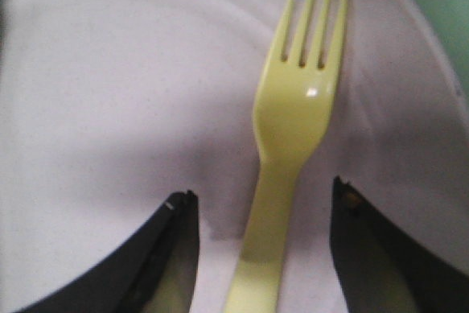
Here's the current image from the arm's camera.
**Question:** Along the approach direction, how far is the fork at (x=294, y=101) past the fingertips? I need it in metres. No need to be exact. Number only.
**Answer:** 0.02

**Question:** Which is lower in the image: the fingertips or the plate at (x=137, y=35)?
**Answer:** the fingertips

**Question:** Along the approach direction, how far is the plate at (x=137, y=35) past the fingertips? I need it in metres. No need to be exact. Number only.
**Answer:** 0.04

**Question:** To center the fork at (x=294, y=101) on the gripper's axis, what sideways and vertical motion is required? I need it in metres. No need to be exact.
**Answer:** right: 0.01 / up: 0.03

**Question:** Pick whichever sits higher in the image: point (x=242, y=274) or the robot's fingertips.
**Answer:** the robot's fingertips

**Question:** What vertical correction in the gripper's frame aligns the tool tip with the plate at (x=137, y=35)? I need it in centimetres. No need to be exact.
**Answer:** up: 5

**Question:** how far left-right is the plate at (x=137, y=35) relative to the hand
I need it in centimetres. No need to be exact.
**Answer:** left: 4

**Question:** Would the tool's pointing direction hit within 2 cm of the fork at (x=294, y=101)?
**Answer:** no

